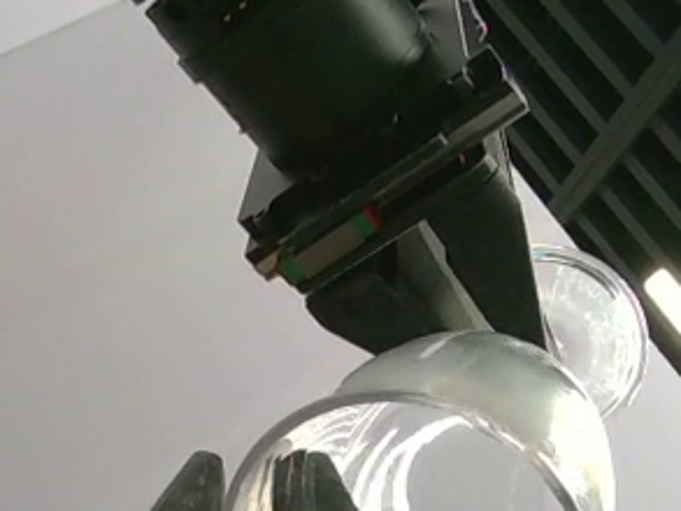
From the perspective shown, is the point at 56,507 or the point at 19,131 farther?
the point at 19,131

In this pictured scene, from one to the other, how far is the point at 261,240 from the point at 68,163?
1.866ft

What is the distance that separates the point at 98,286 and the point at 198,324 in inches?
3.35

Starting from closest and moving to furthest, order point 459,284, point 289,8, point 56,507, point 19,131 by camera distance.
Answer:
point 289,8 < point 459,284 < point 56,507 < point 19,131

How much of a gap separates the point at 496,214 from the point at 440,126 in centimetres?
2.5

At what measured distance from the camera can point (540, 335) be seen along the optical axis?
0.790ft

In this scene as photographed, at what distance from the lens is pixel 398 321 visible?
24.3 cm

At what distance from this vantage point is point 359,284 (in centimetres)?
23.7

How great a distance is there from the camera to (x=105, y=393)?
2.272 ft

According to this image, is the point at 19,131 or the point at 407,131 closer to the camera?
the point at 407,131

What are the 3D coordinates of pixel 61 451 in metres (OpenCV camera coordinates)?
(-0.209, 0.147, 0.667)

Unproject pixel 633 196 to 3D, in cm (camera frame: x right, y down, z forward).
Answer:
(76.6, -14.9, 245.7)

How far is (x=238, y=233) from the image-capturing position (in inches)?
30.37

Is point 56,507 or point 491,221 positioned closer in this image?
point 491,221

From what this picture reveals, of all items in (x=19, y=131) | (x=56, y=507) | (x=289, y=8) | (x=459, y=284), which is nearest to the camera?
(x=289, y=8)

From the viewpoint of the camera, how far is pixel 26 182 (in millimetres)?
753

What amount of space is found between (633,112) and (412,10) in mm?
2128

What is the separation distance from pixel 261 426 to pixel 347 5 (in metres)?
0.516

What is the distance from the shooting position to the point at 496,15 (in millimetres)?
2579

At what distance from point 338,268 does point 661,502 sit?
59.4 centimetres

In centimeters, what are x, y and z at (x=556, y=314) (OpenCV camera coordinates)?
(6.9, 2.0, 29.6)

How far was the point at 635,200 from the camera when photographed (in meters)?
2.454

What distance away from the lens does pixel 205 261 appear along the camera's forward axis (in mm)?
755
